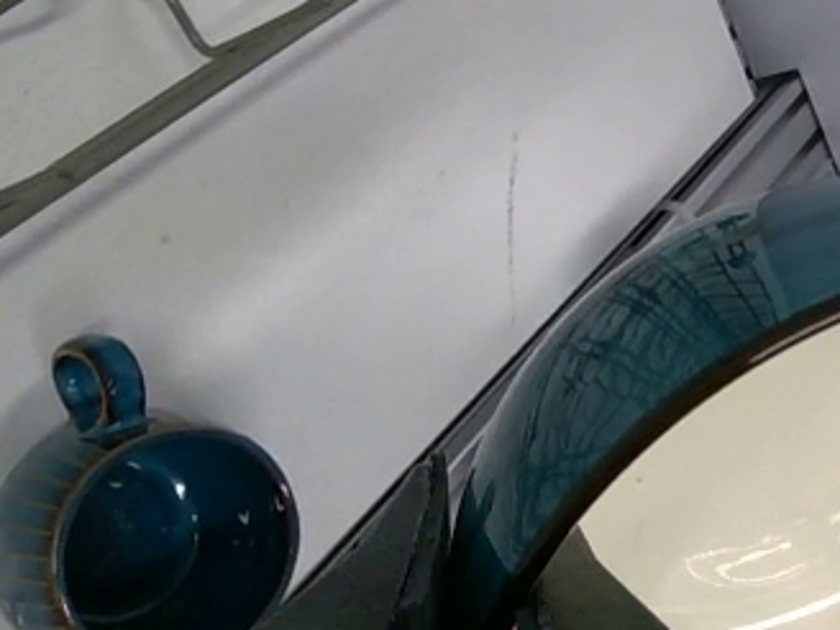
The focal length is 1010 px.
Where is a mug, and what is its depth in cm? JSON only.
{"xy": [142, 544], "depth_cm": 33.8}
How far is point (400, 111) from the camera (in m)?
0.442
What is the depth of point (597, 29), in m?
0.540
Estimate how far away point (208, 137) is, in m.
0.375
